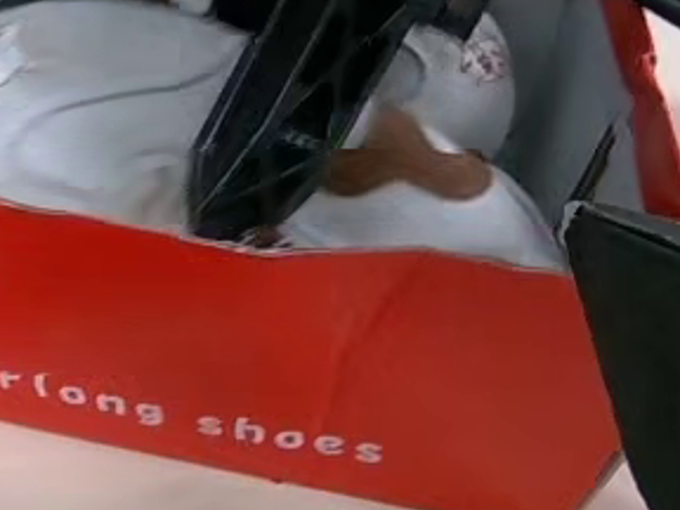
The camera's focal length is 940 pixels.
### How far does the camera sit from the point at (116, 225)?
About 6.3 in from the camera.

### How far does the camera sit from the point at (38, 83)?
About 8.1 in from the camera.

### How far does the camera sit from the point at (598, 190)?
About 8.9 in from the camera.

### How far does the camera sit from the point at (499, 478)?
About 7.9 in from the camera.

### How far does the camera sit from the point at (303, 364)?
About 7.2 in from the camera.

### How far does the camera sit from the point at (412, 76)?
About 9.4 in from the camera.

